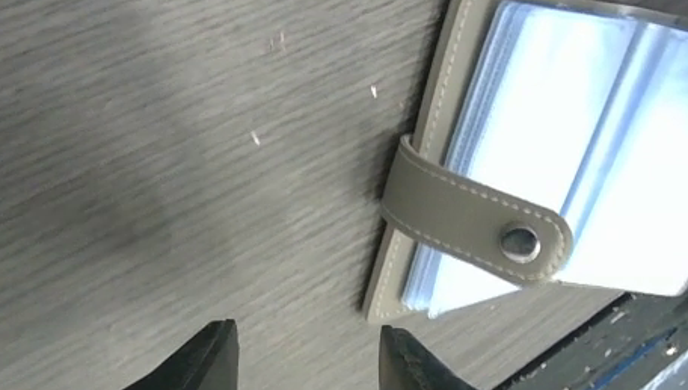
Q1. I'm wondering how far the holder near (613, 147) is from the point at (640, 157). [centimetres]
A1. 1.2 cm

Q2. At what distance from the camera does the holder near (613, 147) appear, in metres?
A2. 0.228 m

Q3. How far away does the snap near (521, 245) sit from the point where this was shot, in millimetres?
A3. 161 mm

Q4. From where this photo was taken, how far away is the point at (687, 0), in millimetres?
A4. 239 mm

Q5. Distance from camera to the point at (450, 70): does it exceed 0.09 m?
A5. yes

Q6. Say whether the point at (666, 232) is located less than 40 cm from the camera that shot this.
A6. yes

